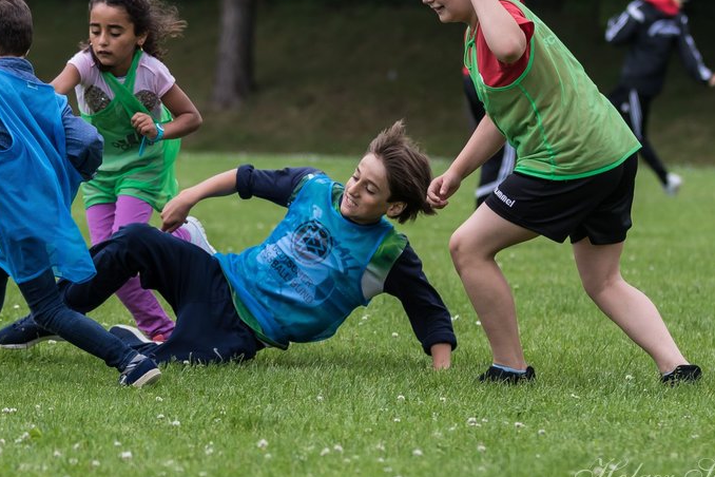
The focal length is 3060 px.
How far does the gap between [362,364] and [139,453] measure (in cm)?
420

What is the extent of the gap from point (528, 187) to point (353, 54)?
214 feet

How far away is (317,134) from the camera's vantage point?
68.9 meters

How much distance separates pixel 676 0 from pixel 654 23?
0.63 m

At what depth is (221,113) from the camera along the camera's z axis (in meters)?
72.2

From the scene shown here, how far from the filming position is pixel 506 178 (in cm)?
1270

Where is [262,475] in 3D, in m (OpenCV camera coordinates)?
(-0.30, 0.73, 9.50)

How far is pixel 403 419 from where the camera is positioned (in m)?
11.2

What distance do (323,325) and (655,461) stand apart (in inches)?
165

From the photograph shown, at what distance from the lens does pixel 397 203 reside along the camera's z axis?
1352 cm

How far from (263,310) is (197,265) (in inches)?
17.3

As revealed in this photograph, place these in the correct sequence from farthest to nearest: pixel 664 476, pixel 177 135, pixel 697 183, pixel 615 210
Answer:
1. pixel 697 183
2. pixel 177 135
3. pixel 615 210
4. pixel 664 476

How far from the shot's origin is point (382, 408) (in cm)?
1159

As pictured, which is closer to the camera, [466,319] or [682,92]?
[466,319]

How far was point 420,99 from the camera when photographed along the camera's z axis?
7141 centimetres

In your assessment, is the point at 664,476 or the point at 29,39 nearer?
the point at 664,476

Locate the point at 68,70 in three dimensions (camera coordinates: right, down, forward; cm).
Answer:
(-144, -84, 1523)

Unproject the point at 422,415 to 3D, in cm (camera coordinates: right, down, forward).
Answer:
(24, 66, 1142)

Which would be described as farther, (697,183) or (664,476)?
(697,183)

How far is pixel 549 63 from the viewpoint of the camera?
12.2m

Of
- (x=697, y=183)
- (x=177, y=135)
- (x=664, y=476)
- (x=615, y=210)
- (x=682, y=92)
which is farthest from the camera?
(x=682, y=92)

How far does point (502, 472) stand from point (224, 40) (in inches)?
2498

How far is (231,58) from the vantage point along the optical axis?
72.9 metres
